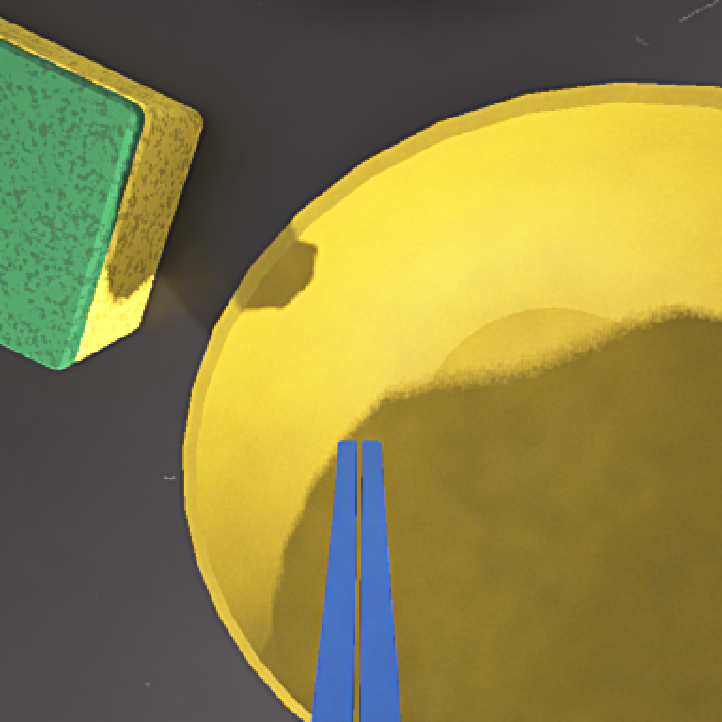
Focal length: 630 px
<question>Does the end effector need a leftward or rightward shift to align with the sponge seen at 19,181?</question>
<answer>Left</answer>
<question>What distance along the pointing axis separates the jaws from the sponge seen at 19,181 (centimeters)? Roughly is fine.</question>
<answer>5cm</answer>
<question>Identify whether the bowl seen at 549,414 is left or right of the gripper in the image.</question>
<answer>Right</answer>
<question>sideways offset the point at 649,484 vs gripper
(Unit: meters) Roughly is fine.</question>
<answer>Right by 0.08m</answer>
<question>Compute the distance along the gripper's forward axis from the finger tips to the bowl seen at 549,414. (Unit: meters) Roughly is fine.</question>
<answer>0.04m</answer>
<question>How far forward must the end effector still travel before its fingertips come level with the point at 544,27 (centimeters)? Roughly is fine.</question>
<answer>8cm</answer>
